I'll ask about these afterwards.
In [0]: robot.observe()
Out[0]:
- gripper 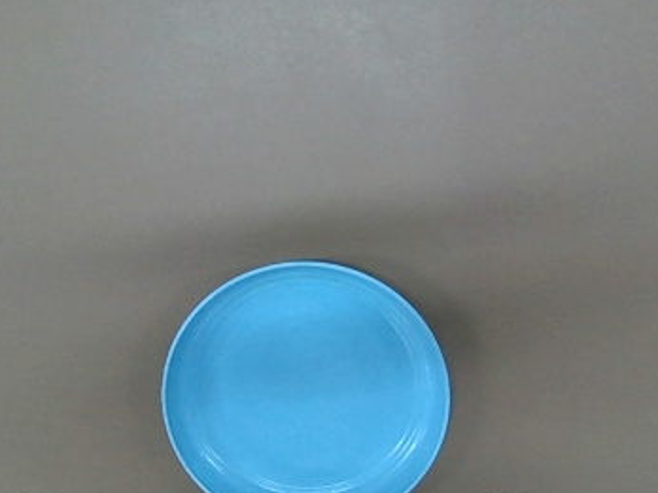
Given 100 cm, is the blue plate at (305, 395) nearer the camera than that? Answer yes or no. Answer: Yes
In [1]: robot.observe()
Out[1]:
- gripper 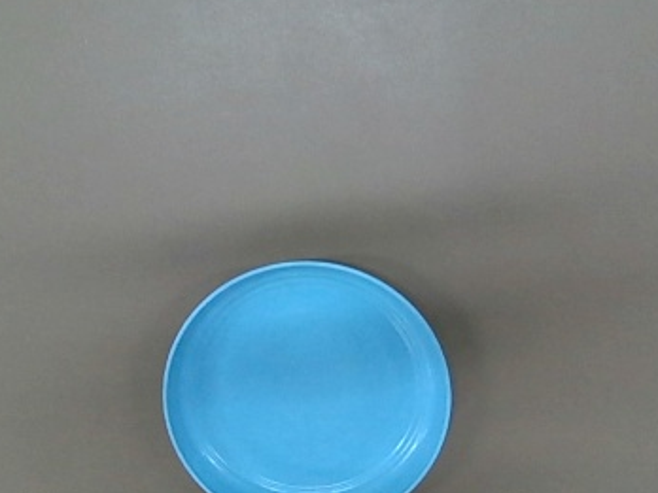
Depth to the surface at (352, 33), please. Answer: About 47.7 cm
